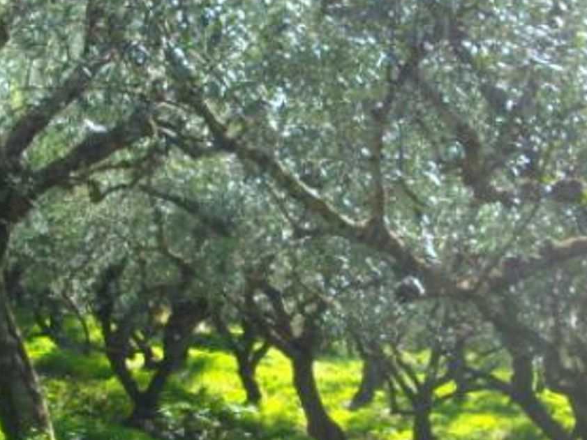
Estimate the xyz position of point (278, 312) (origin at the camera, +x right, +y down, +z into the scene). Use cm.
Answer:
(-23, 148, 1867)

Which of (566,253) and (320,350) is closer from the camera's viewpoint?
(566,253)

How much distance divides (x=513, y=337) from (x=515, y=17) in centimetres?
340

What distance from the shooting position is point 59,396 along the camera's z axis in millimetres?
25357

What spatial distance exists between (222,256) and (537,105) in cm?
886

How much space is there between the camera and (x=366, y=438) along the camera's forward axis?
82.4ft

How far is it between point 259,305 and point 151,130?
921 cm

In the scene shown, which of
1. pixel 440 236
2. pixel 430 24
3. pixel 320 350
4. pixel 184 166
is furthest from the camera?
pixel 320 350

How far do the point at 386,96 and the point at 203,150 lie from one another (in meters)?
3.02

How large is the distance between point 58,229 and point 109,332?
3873 millimetres

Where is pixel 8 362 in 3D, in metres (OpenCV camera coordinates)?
(-2.98, 1.49, 12.13)

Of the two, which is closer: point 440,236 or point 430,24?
point 430,24

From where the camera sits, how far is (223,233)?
1662 centimetres

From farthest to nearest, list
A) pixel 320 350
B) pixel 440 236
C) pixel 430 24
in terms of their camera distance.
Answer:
pixel 320 350, pixel 440 236, pixel 430 24

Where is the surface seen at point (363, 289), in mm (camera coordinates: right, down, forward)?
(804, 801, 13640)

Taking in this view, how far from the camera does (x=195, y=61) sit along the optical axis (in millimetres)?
8912

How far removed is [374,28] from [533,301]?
614cm

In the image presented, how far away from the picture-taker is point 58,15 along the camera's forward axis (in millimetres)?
11236

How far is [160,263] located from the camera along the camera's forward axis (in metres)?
21.2

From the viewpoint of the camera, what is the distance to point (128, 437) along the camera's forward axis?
61.8 ft

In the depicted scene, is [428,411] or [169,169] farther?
[428,411]

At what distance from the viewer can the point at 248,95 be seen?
8927 mm

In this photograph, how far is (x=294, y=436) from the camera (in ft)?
75.8
